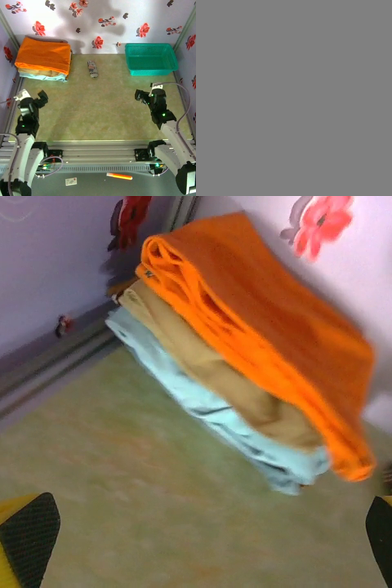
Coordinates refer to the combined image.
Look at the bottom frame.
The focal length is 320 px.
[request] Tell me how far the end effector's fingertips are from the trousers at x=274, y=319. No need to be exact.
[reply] 35 centimeters from the fingertips.
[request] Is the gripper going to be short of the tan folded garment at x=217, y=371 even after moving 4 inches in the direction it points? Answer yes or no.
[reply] yes
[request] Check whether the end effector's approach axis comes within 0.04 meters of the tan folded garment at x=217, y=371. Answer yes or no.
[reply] no
